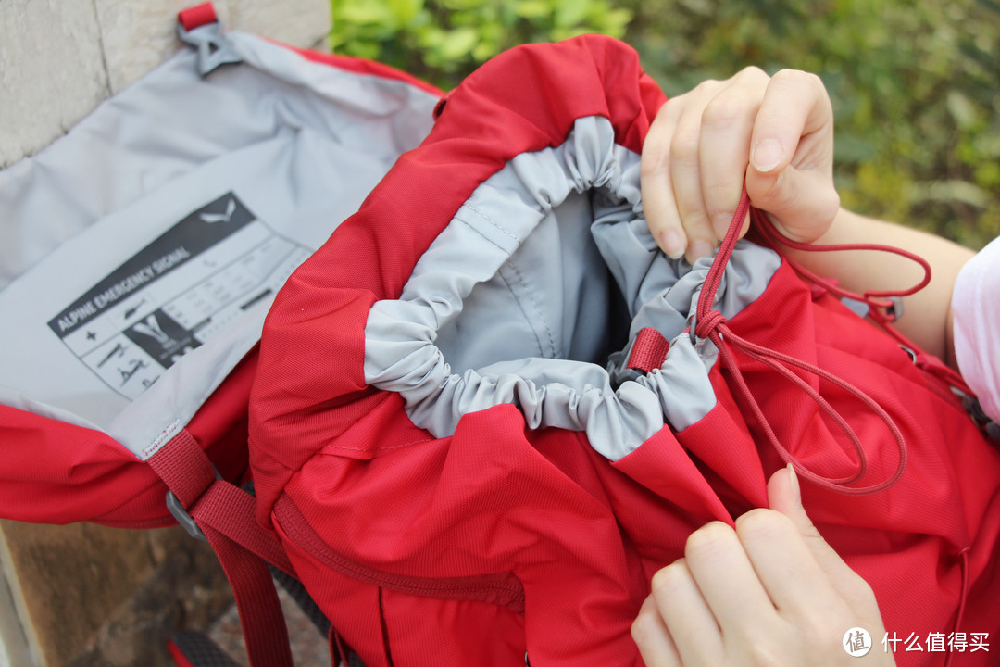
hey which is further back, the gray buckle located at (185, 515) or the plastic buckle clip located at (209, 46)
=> The plastic buckle clip.
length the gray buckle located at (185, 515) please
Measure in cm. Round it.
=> 3 cm.
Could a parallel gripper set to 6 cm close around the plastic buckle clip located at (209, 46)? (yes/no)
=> Yes.
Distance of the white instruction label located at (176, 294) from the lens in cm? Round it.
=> 41 cm.
